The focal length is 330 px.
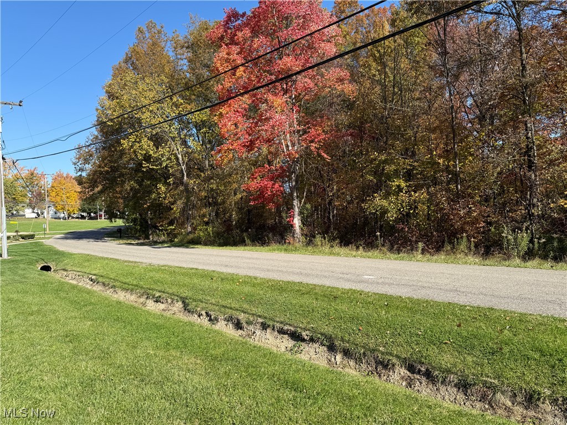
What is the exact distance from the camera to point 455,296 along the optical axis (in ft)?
21.1

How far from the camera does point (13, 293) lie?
9195 mm

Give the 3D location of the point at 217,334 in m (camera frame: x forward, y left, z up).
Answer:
(5.77, 1.14, -2.11)

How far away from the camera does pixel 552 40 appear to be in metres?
12.5

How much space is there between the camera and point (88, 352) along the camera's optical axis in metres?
5.00

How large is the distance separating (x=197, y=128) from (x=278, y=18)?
40.7ft

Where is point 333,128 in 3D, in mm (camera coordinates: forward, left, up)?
(17453, -2623, 4391)

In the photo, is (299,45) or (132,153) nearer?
(299,45)

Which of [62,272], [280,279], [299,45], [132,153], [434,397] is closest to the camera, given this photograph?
[434,397]

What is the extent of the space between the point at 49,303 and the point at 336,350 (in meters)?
7.11

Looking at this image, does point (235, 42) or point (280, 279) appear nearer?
point (280, 279)

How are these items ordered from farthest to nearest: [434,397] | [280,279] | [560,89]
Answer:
[560,89] > [280,279] > [434,397]

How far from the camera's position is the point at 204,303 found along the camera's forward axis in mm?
7414

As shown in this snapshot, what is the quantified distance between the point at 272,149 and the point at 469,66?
9719 millimetres

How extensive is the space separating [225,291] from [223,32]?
15964 millimetres

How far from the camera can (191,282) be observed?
905 centimetres

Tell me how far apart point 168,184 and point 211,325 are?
24.5m

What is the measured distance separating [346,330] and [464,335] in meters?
1.70

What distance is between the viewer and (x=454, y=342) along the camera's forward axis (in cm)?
462

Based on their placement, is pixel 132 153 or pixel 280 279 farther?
pixel 132 153

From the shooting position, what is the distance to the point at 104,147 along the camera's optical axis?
97.3 ft

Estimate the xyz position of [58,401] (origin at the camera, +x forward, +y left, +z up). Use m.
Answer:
(3.68, 2.48, -2.08)

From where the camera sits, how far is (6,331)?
238 inches
